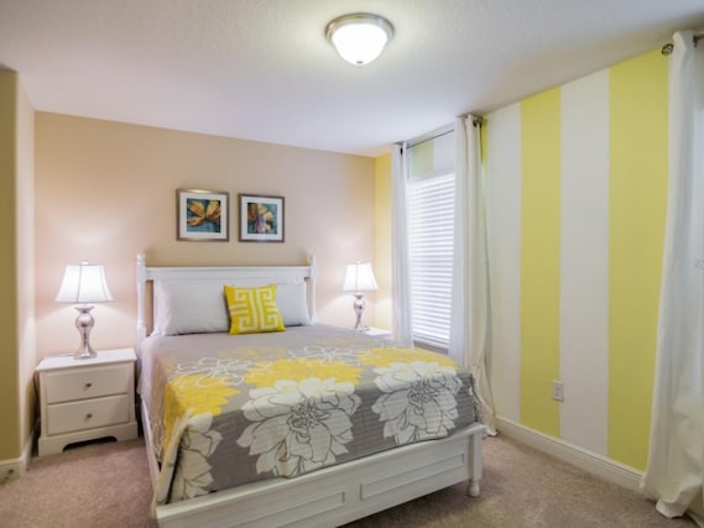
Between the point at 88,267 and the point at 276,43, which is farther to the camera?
the point at 88,267

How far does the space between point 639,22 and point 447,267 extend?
83.0 inches

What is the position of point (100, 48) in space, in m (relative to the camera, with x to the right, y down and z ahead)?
(-1.31, -1.12, 2.14)

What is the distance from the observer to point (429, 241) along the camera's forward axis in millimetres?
3817

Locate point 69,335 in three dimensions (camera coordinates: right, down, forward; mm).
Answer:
(-2118, 539, 3070)

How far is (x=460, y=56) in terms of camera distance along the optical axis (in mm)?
2284

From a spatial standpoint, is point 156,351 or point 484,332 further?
point 484,332

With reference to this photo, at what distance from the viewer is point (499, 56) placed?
2.29 m

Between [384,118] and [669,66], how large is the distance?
1776 mm

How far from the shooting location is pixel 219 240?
367cm

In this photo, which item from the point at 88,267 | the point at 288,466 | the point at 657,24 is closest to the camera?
the point at 288,466

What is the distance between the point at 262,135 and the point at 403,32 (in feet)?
6.31

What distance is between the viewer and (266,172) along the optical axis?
12.7 feet

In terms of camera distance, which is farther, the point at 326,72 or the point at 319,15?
the point at 326,72

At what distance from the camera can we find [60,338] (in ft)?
9.97

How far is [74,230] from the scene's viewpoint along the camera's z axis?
3100 mm

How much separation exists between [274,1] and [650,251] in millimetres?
2271

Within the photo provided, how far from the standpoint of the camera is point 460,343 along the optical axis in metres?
3.30

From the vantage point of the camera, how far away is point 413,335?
3.99 metres

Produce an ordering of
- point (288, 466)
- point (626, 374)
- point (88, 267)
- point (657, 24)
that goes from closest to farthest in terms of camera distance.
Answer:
point (288, 466)
point (657, 24)
point (626, 374)
point (88, 267)

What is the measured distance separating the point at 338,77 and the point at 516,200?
151 cm

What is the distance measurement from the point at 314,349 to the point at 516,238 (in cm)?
164

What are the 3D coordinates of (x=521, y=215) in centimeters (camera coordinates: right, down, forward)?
(120, -34, 296)
